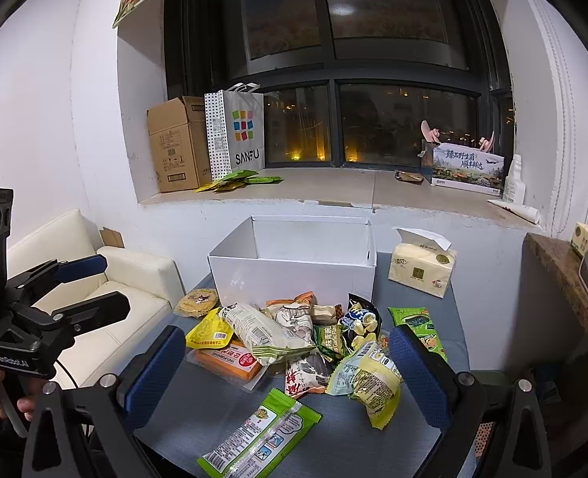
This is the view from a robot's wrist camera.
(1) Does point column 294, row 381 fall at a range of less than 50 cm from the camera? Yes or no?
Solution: yes
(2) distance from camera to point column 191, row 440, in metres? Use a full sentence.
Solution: Point column 191, row 440 sits 0.214 m from the camera.
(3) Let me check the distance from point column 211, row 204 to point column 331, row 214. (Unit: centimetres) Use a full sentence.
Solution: distance from point column 211, row 204 to point column 331, row 214 is roughly 38.2 cm
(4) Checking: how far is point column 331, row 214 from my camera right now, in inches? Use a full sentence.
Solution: The distance from the camera to point column 331, row 214 is 25.0 in.
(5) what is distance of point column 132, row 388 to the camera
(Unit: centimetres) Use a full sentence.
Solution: Relative to the camera, point column 132, row 388 sits at a depth of 5.6 cm.
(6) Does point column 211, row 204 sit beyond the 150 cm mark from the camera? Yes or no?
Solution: no
